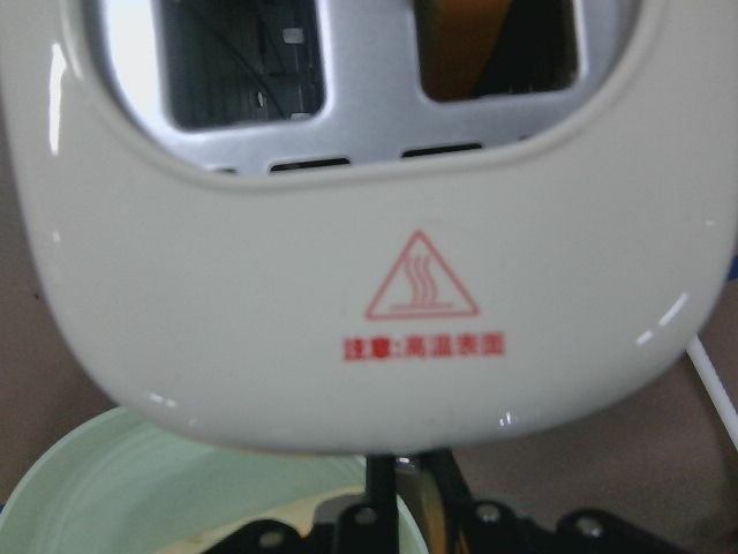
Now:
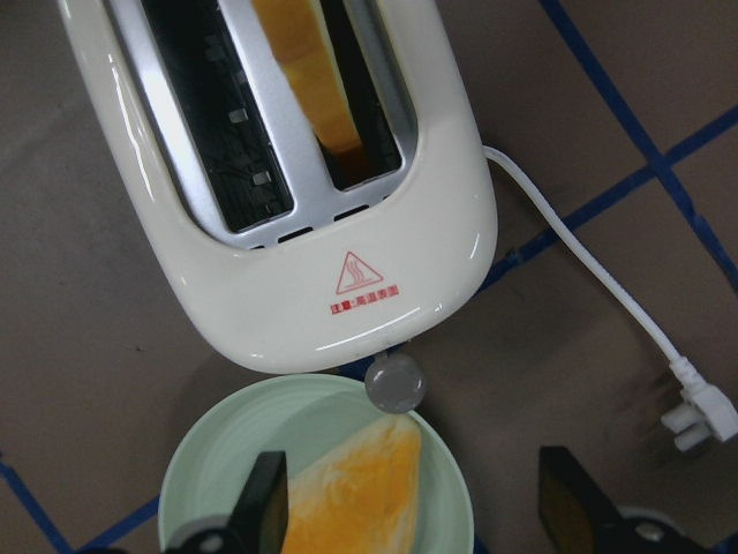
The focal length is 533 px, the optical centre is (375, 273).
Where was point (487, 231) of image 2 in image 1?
[715, 269]
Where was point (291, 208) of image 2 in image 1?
[317, 108]
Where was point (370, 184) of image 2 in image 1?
[498, 103]
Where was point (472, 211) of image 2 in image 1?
[702, 219]
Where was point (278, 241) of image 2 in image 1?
[270, 171]
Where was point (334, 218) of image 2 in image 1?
[403, 154]
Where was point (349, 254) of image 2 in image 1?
[419, 238]
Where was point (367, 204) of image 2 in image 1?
[480, 143]
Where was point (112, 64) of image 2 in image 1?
out of view
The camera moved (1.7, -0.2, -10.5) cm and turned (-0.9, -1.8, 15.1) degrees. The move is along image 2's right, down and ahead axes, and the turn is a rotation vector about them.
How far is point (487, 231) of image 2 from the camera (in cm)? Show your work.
Match in image 1: (715, 269)
Lens distortion: small
Without the rotation = (715, 269) rotated by (0.9, 1.8, -15.1) degrees = (725, 168)
Shift in x = 725 - 487 = 238 px
Pixels from centre = 725 - 375 = 350 px
Depth = (focal length · move right - pixels from centre · move ahead) / shift = (533 · 1.7 - 350 · (-10.5)) / 238 = (906.1 - (-3675)) / 238 = 4581.1 / 238 = 19.2 cm
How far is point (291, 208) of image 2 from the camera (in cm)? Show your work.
Match in image 1: (317, 108)
Lens distortion: small
Without the rotation = (317, 108) rotated by (0.9, 1.8, -15.1) degrees = (291, 118)
Shift in y = 118 - 208 = -90 px
Pixels from centre = 118 - 273 = -155 px
Depth = (focal length · move down - pixels from centre · move ahead) / shift = (533 · (-0.2) - (-155) · (-10.5)) / (-90) = (-106.6 - 1627.5) / (-90) = -1734.1 / (-90) = 19.3 cm
